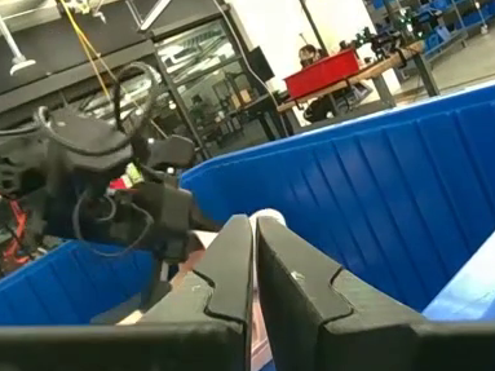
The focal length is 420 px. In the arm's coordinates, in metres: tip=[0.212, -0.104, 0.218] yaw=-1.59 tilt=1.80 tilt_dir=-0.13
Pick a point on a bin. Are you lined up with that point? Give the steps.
Bin: pixel (397, 184)
Going straight down, the gripper lands at: (319, 348)
Gap right in the image: about 0.113 m
Gap up in the image: about 0.250 m
Image right, in the arm's axes = (cos(yaw), sin(yaw)) = (cos(-1.59), sin(-1.59)) = (-0.019, -1.000)
Image up, in the arm's axes = (-sin(yaw), cos(yaw)) = (1.000, -0.019)
Move = gap right * image right + gap up * image up = 0.113 * (-0.019, -1.000) + 0.250 * (1.000, -0.019) = (0.248, -0.118) m
New position = tip + move = (0.212, -0.104) + (0.248, -0.118) = (0.460, -0.222) m
Length of the move = sqrt(0.248^2 + (-0.118)^2) = 0.275 m
Lined up (within 0.02 m)? 0.275 >= 0.02, so no
